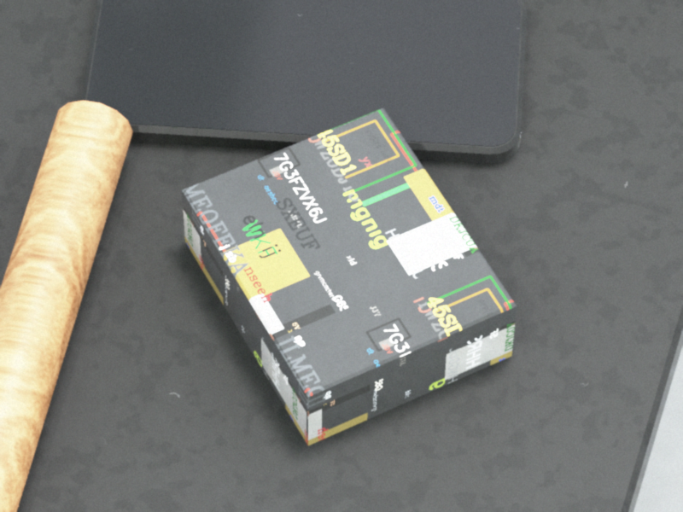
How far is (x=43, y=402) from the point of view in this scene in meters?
0.85

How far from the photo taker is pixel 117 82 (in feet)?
3.04

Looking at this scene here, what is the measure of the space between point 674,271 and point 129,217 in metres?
0.17

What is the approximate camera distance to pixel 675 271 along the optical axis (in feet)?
2.94

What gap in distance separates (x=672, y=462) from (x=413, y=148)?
2.364 ft

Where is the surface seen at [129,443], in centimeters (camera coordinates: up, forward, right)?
(-5.6, 85.8, -6.4)

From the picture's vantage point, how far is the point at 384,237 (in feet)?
2.84

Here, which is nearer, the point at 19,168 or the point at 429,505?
the point at 429,505

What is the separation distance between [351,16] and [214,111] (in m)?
0.06

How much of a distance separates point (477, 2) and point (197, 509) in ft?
0.68

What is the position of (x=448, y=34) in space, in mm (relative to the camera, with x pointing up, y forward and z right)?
(73, 939, 35)

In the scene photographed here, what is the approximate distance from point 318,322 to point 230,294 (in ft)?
0.12

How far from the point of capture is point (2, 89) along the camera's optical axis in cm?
93.6

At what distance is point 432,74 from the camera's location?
3.050 ft

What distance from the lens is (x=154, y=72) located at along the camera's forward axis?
92.9 centimetres

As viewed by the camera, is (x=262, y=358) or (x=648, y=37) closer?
(x=262, y=358)

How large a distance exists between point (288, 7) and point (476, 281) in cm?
13.8

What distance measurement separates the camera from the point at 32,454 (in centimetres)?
83.9

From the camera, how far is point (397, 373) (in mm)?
849

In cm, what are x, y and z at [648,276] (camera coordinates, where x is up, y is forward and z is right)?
(-0.6, 89.4, 9.6)

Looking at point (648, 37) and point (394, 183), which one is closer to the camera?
point (394, 183)
